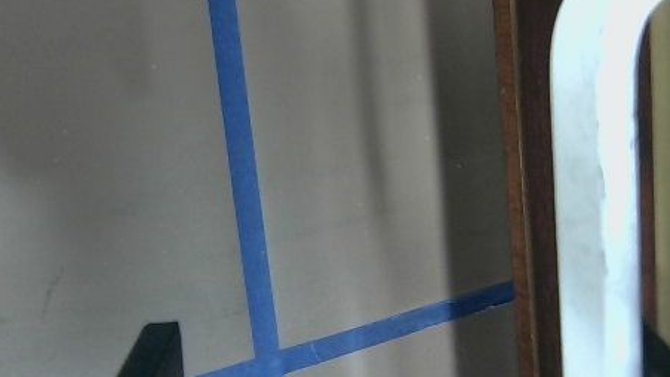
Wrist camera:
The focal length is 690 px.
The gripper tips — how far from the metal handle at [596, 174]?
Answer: The distance separating the metal handle at [596, 174] from the fingertips is 6.4 centimeters.
